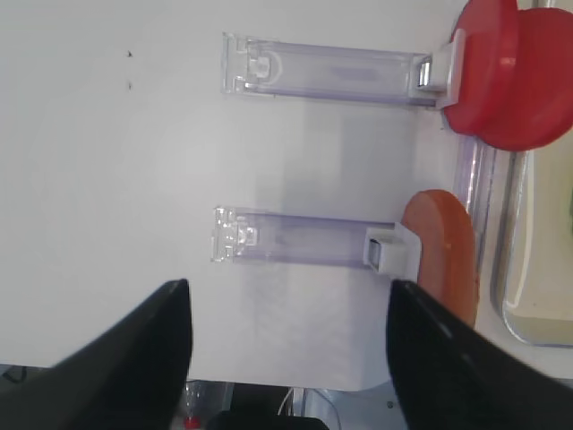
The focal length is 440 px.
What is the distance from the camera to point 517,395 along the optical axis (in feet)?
0.22

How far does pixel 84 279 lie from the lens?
12.21 inches

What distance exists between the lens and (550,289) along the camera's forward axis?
0.32 metres

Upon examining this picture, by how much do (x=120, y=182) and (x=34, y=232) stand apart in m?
0.07

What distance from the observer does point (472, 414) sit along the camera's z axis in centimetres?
7.0

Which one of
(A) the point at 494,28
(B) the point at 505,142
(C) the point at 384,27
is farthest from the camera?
(C) the point at 384,27

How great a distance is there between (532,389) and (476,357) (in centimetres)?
1.1

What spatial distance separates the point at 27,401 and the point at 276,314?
260mm

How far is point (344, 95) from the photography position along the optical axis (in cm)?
29.9

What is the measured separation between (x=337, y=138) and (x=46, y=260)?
0.721 feet

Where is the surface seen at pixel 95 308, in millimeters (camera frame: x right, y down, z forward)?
(-136, 80, 313)

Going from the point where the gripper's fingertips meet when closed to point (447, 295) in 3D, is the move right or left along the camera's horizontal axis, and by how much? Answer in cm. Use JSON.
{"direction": "right", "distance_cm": 7.7}

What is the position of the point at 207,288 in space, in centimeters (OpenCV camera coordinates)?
(-5.7, 6.7, 31.3)

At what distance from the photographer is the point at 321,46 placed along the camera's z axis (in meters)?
0.30

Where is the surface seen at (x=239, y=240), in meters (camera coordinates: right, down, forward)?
(-0.034, 0.032, 0.309)

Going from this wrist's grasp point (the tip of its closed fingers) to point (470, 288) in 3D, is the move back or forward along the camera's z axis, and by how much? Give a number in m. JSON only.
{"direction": "forward", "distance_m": 0.092}

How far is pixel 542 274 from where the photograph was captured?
317 mm

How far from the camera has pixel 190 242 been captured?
1.012ft

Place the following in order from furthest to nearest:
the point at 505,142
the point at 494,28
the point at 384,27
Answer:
the point at 384,27, the point at 505,142, the point at 494,28

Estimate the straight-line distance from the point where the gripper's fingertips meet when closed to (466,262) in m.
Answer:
0.13

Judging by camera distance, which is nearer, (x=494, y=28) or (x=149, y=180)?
(x=494, y=28)

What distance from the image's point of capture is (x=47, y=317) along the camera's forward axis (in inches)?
12.32

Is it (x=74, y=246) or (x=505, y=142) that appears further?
(x=74, y=246)

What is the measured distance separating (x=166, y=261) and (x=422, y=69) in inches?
8.41

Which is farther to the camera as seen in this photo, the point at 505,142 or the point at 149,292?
the point at 149,292

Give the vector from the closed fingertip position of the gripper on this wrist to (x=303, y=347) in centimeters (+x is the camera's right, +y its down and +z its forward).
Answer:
(1.0, 8.2, 19.8)

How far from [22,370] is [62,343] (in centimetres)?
4.6
